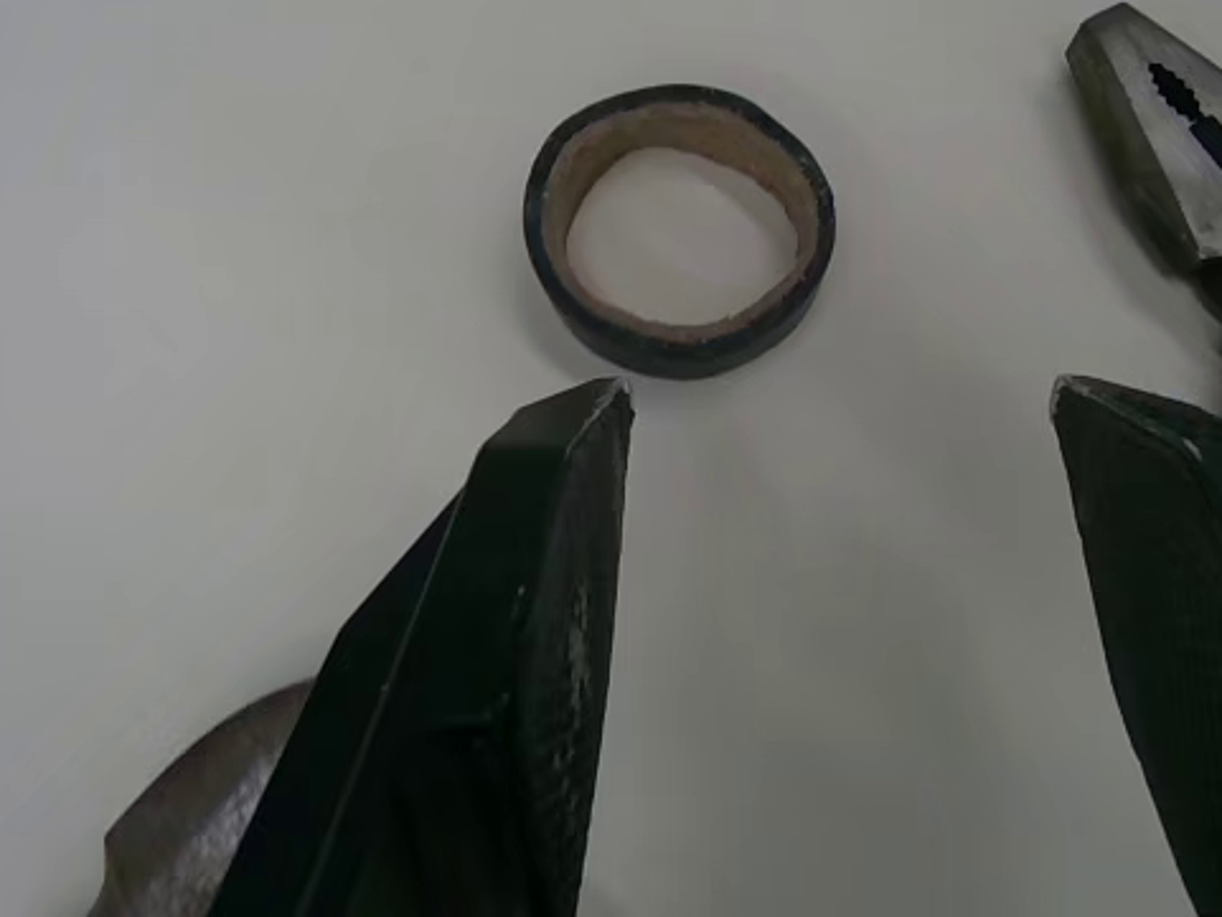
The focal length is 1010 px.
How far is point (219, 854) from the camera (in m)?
0.107
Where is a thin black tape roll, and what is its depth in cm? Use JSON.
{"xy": [712, 123], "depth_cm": 14.9}
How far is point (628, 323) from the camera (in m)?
0.134
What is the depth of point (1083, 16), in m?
0.163
